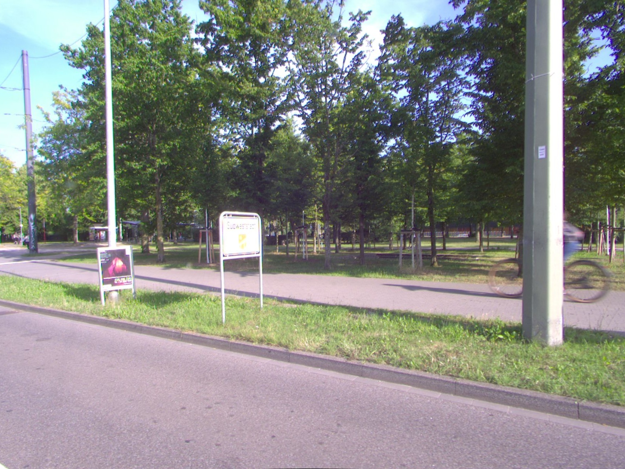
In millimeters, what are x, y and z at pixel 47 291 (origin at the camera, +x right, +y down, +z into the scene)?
(-6905, 1423, 9860)

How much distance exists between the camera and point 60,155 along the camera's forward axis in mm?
21015

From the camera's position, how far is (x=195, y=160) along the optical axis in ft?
60.6

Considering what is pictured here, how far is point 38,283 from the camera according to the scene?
11316 millimetres

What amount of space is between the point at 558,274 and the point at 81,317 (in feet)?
26.2

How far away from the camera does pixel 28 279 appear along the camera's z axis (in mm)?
11802

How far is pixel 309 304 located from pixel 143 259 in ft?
51.6

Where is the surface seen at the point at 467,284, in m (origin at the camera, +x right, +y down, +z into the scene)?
(3.71, 1.16, 9.19)

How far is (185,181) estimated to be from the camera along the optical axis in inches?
721

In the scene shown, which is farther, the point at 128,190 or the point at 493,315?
the point at 128,190

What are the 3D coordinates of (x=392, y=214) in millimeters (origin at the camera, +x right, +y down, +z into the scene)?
(5764, -1369, 27656)

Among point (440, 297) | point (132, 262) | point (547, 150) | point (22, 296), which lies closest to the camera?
point (547, 150)

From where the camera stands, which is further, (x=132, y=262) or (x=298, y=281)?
(x=298, y=281)

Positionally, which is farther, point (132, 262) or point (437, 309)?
point (132, 262)

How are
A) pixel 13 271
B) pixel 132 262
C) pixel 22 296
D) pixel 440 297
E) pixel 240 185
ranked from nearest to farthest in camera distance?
pixel 440 297, pixel 132 262, pixel 22 296, pixel 240 185, pixel 13 271

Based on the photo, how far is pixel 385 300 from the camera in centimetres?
758

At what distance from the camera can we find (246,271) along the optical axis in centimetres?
1306

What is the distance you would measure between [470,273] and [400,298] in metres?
4.82

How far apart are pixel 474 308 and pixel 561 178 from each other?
9.44 feet

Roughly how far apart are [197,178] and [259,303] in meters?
9.85

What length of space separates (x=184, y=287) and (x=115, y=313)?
109 inches

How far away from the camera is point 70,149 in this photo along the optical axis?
23294 millimetres

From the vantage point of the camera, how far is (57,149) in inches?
960
